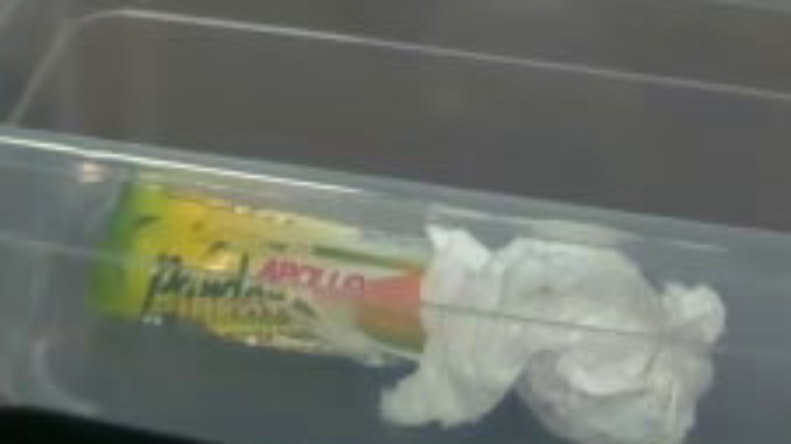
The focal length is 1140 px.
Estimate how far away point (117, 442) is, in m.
0.258
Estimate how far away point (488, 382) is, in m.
0.272
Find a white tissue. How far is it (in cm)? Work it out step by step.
Location: (551, 326)
Opposite edges: (424, 326), (709, 363)
Apparent size = √((709 - 424)² + (363 - 326)²) = 287 px
Real size ≈ 6.5 cm
Distance = focal length × real size / apparent size = 1140 × 6.5 / 287 = 25.8 cm
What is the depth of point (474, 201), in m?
0.245
